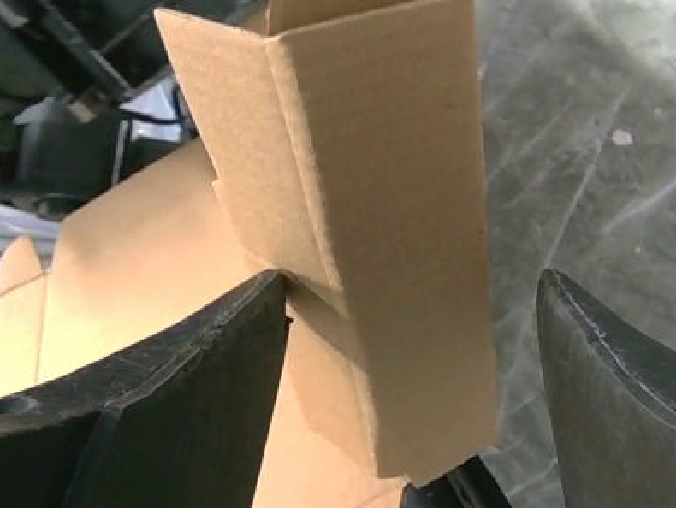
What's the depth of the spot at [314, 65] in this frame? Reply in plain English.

From the lens, the spot at [314, 65] is about 4.0 in away.

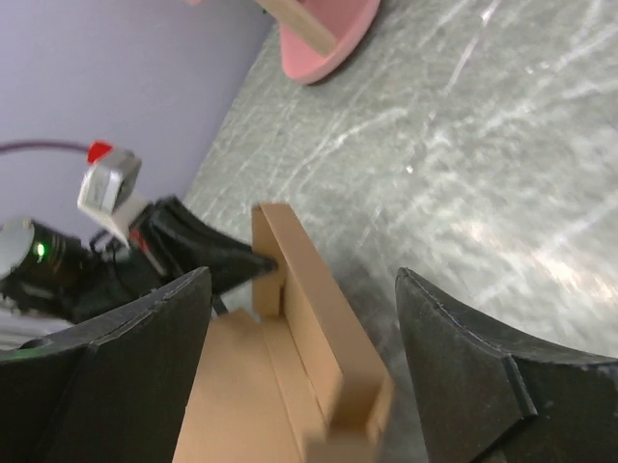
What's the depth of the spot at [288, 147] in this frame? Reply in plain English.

From the lens, the spot at [288, 147] is about 21.0 in away.

